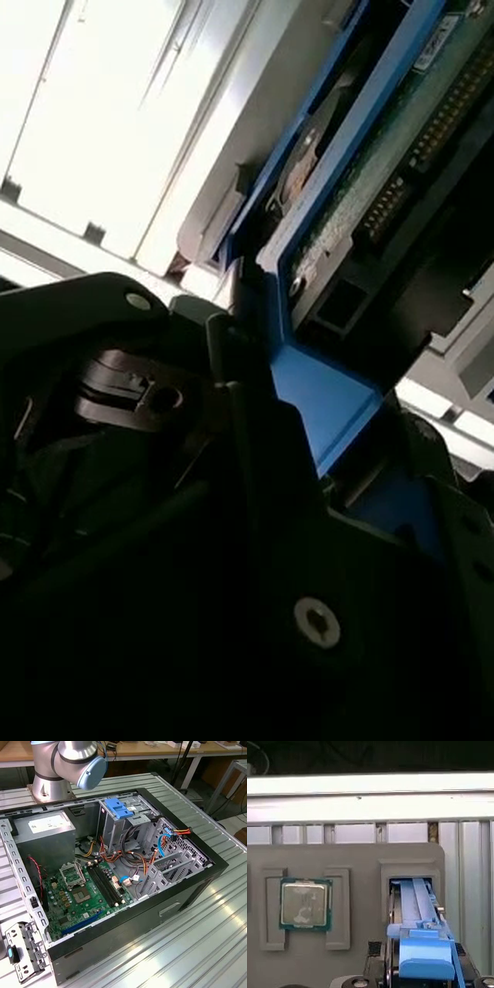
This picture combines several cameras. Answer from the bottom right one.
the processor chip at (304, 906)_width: 4 cm
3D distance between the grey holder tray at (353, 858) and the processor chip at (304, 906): 5 cm
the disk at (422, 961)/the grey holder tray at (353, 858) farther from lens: the grey holder tray
